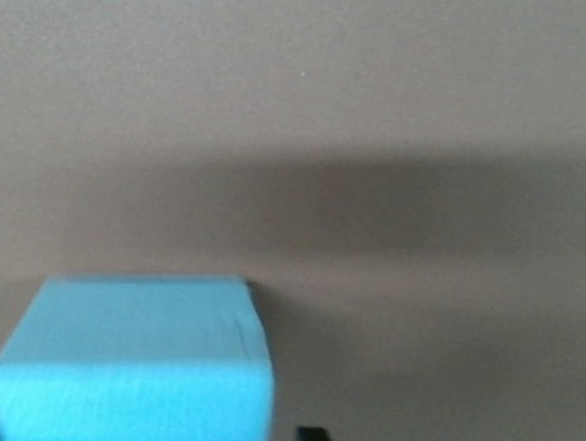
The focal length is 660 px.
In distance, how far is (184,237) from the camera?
0.201m

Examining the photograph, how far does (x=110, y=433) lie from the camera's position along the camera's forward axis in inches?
5.57

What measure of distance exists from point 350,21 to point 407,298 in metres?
0.085

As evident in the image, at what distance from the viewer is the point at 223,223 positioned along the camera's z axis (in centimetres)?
20.0

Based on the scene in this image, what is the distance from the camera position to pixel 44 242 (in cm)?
20.0

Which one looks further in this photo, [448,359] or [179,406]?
[448,359]

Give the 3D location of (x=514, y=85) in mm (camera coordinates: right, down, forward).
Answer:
(61, -38, 193)

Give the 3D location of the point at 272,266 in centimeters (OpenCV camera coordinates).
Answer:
(-0.7, 1.4, 20.4)

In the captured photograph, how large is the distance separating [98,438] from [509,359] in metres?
0.131

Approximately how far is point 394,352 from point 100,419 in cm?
10.2

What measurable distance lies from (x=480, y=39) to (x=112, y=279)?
0.130 metres

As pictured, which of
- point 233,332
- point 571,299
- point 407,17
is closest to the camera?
point 233,332

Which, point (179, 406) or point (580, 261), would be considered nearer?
point (179, 406)

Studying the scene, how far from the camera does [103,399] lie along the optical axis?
0.140 metres

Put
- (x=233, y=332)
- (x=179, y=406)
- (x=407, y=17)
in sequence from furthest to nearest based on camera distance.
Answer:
(x=407, y=17) > (x=233, y=332) > (x=179, y=406)

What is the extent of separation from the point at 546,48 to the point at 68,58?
0.445 feet

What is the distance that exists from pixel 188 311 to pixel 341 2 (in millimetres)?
96

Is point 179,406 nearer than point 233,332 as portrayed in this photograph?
Yes

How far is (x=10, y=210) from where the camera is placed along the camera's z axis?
0.197 metres

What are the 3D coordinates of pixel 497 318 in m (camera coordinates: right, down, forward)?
(0.061, 0.030, 0.210)

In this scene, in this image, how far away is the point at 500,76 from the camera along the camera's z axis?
19.2 centimetres

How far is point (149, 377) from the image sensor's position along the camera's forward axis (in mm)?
140

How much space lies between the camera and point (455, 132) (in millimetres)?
196
